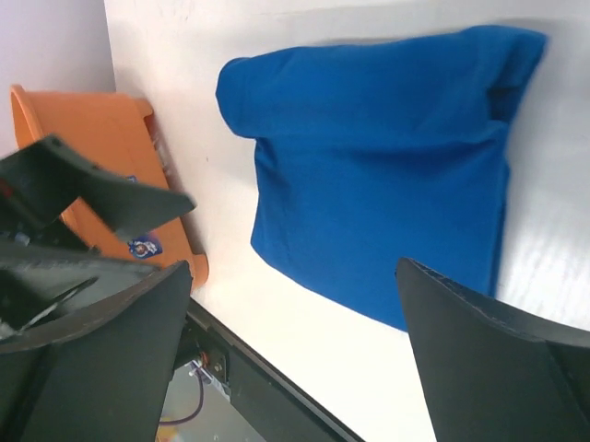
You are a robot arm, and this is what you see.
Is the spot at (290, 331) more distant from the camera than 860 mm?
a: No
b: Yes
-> a: No
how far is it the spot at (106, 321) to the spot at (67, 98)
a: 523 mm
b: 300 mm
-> a: 523 mm
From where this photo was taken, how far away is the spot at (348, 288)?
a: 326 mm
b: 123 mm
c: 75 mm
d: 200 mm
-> a: 326 mm
